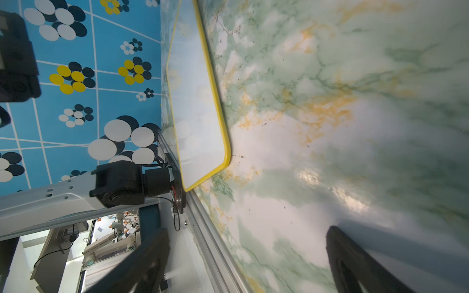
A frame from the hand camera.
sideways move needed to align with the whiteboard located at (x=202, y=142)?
2.3 inches to the left.
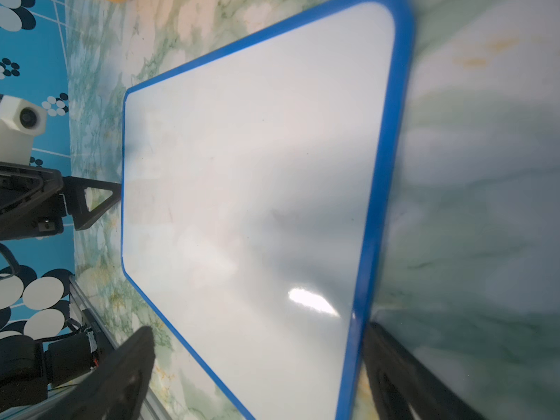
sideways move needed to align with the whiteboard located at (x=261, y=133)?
0.2 inches to the right.
